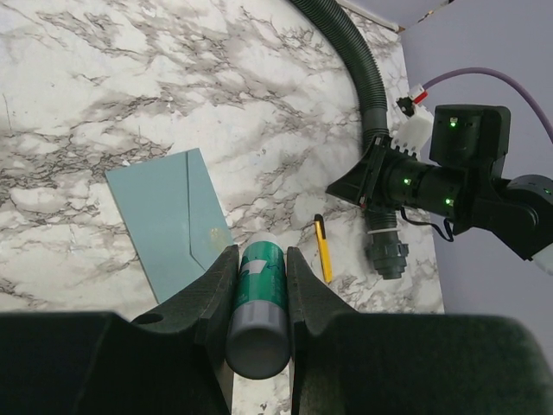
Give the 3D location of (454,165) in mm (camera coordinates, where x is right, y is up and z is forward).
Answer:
(189, 50, 362)

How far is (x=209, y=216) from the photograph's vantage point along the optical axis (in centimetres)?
40.0

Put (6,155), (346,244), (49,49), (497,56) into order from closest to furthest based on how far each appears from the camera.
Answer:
(6,155)
(49,49)
(346,244)
(497,56)

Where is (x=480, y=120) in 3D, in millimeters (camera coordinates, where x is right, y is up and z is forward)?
(202, 91, 337)

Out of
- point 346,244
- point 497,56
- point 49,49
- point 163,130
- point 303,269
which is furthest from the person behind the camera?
point 497,56

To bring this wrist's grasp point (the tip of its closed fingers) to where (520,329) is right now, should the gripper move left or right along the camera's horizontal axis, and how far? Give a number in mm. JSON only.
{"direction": "right", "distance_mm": 31}

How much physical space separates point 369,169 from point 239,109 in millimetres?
191

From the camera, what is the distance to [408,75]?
32.04 inches

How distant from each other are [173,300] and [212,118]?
0.36m

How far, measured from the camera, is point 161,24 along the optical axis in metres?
0.39

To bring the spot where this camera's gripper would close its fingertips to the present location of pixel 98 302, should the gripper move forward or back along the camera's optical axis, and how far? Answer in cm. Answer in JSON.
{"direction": "forward", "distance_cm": 16.6}

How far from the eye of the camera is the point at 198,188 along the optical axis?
39.5 centimetres

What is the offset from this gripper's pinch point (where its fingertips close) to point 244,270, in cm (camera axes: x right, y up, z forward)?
(-0.7, -0.4, -1.9)

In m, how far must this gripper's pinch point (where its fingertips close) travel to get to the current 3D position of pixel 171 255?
0.24

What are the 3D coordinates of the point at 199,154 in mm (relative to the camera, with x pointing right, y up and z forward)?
(-95, 68, 400)

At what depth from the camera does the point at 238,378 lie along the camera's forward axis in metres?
0.40

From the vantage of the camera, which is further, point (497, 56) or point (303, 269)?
point (497, 56)

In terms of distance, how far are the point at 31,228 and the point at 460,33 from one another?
2.774 feet

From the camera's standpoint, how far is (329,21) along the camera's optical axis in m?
0.56

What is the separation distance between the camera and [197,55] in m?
0.42

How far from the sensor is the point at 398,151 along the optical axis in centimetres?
44.6

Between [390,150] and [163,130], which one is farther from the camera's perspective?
[390,150]

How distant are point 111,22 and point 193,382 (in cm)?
40.2

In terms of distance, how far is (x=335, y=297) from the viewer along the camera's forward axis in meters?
0.09

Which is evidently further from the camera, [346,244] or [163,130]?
[346,244]

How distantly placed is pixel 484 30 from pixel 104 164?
0.77m

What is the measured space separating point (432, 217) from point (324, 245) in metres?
0.38
